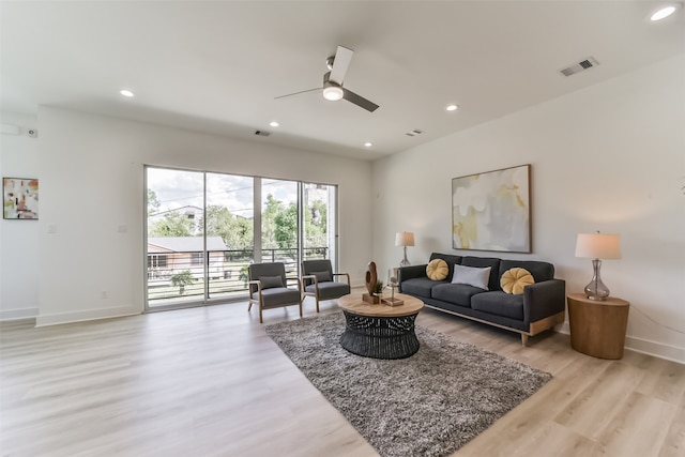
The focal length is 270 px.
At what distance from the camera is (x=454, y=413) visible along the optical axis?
192 centimetres

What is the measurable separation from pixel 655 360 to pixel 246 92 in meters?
5.21

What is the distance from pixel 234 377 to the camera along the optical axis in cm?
244

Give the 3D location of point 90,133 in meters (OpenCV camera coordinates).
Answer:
(-3.72, -1.40, 4.05)

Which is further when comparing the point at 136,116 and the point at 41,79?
the point at 136,116

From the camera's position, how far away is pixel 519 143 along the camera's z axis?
392cm

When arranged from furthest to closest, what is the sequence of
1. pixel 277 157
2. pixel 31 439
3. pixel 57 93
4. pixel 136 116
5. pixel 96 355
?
pixel 277 157 → pixel 136 116 → pixel 57 93 → pixel 96 355 → pixel 31 439

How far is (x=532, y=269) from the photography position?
3516mm

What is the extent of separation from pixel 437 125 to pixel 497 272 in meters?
2.45

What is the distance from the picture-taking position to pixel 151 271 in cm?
451

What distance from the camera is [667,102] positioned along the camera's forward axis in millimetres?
2760

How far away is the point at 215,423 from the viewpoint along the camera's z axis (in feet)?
6.10

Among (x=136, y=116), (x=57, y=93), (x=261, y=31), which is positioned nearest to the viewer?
(x=261, y=31)

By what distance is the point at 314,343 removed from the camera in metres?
3.12

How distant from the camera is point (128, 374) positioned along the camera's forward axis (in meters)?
2.50

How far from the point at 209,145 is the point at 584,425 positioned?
18.6 feet

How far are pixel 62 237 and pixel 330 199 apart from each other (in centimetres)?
446

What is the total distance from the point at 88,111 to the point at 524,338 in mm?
6460

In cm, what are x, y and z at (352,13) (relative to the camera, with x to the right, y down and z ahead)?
(8, -166, 212)

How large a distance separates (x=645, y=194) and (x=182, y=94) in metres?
5.36

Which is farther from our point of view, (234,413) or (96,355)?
(96,355)

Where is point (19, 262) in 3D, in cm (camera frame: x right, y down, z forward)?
(-487, 52, 414)
